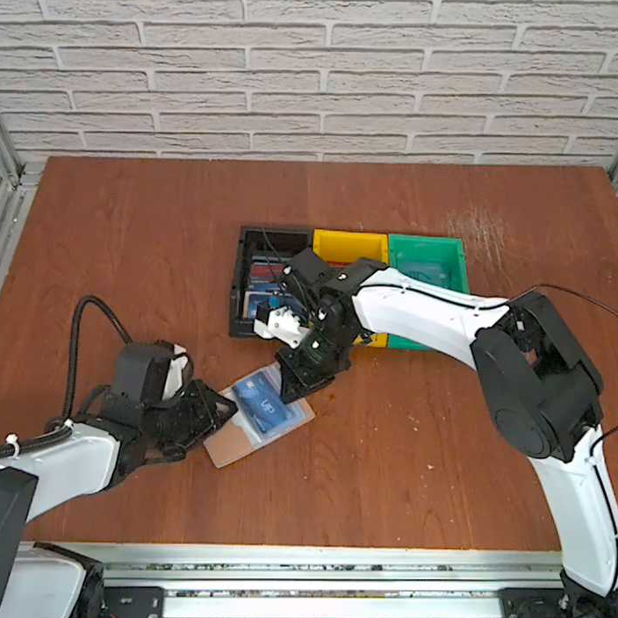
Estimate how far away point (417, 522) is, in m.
0.835
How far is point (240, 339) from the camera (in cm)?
99.3
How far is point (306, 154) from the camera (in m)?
1.256
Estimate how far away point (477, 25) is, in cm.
105.9
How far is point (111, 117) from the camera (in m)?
1.191
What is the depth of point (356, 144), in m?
1.248
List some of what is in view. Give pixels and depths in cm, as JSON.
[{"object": "aluminium base rail", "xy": [219, 615], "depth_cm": 77.0}]
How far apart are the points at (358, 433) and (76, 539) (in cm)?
39.8
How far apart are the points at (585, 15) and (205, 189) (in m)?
0.725
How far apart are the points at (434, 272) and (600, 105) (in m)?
0.465
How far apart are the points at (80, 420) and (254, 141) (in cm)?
71.7
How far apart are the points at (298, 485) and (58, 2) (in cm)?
82.1
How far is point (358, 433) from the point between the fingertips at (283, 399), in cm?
11.7
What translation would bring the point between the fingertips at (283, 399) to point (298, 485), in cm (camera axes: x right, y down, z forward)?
2.0, 10.0, -6.4
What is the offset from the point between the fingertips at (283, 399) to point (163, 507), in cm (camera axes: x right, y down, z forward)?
-15.9, 12.2, -8.4
